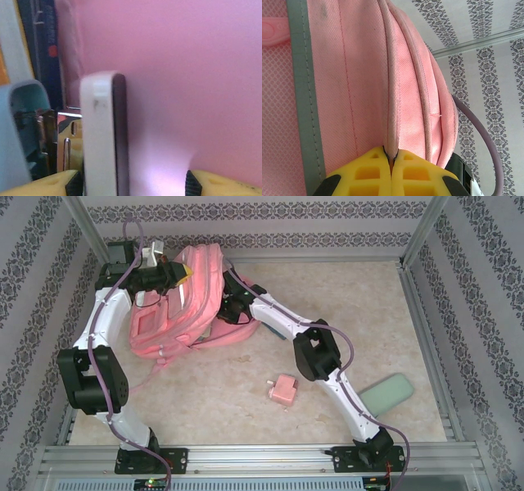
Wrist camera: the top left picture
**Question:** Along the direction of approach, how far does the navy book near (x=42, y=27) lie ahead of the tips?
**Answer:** 0.055 m

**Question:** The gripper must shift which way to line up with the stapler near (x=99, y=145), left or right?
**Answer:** left

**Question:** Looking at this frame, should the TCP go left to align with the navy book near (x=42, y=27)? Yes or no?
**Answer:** yes

